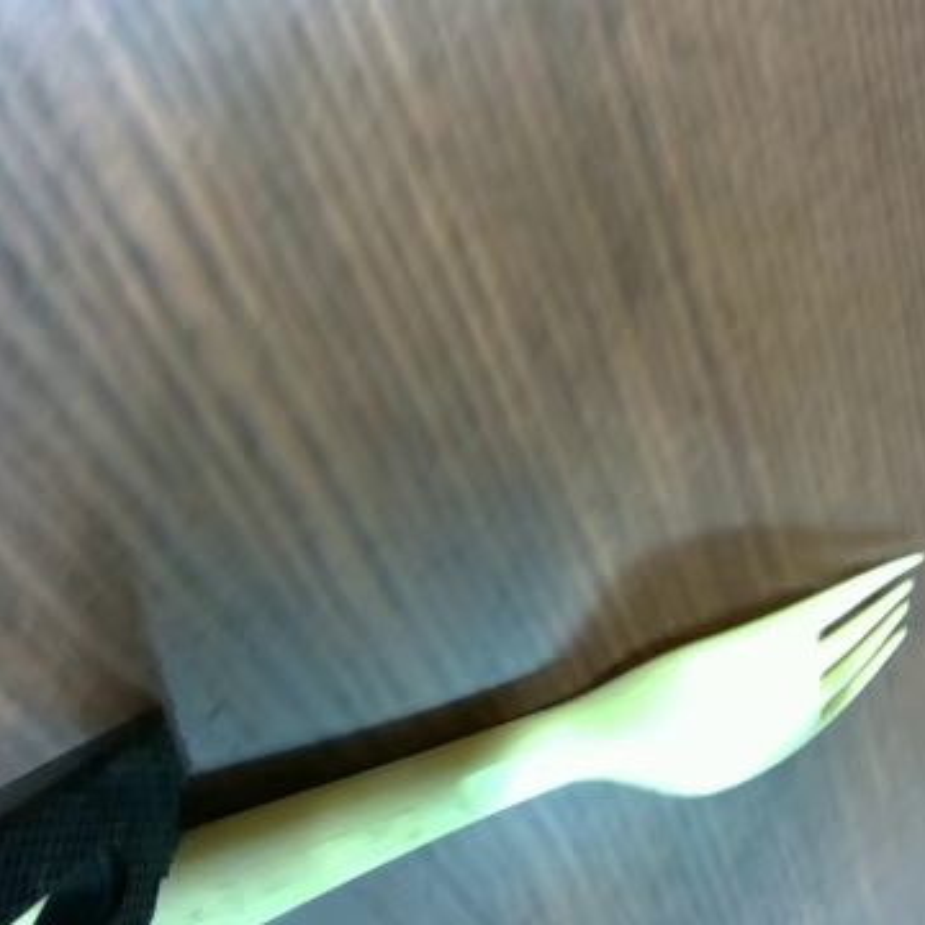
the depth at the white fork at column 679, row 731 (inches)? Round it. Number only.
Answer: 5
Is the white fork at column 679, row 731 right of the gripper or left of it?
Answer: right
